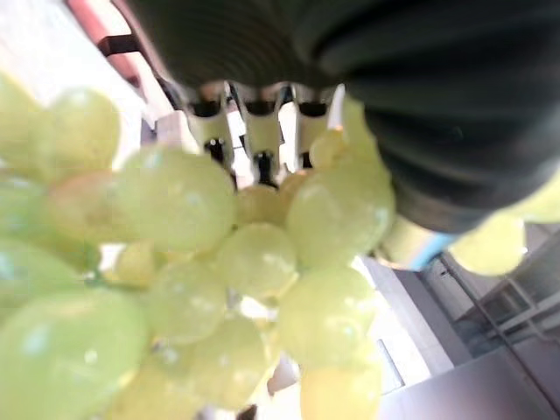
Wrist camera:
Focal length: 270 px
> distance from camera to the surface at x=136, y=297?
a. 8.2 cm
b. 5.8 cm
a.
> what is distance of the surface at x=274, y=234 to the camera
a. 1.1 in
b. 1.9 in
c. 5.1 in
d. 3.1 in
d.
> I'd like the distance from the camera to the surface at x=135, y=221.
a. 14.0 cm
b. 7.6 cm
b.
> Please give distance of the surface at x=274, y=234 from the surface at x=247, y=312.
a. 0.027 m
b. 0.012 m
a.
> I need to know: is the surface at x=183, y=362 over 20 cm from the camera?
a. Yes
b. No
b.
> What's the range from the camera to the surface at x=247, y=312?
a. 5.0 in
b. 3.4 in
b.
